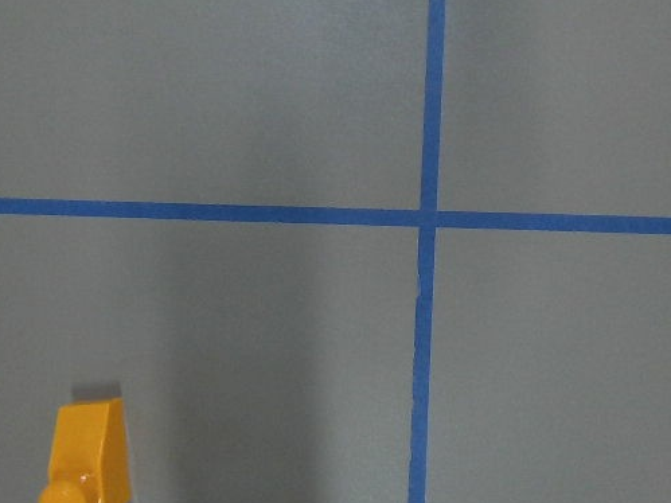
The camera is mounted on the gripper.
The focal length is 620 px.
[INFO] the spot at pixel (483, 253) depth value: 0.369m
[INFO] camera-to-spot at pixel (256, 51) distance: 0.382m
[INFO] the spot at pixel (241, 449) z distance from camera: 0.372m
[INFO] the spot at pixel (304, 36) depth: 0.380m
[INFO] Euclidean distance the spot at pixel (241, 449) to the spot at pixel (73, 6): 0.293m
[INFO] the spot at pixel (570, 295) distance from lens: 0.365m
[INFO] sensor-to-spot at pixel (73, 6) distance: 0.389m
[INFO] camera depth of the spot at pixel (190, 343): 0.377m
